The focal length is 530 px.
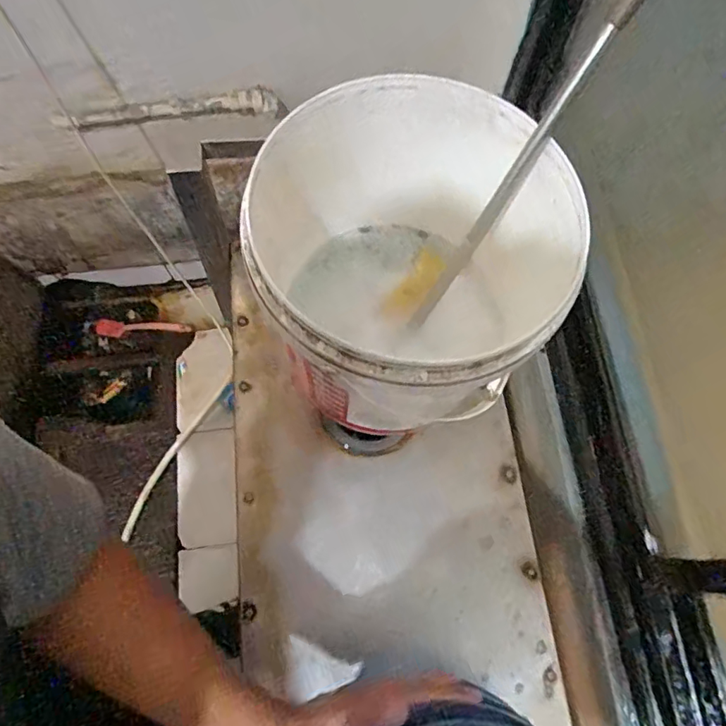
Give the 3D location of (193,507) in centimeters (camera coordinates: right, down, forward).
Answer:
(-42.5, 36.2, 134.5)

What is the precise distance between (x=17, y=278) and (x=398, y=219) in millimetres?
1074

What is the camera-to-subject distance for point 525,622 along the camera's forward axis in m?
0.63

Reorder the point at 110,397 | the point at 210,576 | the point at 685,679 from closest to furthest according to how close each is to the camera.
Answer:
the point at 685,679
the point at 210,576
the point at 110,397

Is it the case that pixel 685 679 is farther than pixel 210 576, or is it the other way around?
pixel 210 576

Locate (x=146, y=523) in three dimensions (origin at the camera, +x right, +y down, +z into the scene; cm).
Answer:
(-52.8, 39.2, 130.9)

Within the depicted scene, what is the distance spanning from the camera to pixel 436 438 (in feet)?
2.41

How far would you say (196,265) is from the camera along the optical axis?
4.782 ft

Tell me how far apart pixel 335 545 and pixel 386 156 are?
19.25 inches

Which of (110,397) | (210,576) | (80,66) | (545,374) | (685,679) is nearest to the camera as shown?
(685,679)

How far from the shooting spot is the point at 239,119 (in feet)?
3.35

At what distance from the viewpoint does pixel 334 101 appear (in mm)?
517

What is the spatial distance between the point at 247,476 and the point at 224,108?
68.8 centimetres

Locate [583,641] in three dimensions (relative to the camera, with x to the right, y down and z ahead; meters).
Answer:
(0.278, 0.351, 0.676)

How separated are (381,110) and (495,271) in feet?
0.93

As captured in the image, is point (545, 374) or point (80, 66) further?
point (80, 66)

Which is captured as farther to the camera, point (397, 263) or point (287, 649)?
point (397, 263)

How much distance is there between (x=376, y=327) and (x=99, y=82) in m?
0.72

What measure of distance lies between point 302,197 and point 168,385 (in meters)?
1.05

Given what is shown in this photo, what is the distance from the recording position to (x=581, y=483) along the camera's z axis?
713mm

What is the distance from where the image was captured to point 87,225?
4.095ft

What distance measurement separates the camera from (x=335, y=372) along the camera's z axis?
1.473 feet

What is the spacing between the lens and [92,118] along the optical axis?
0.96m
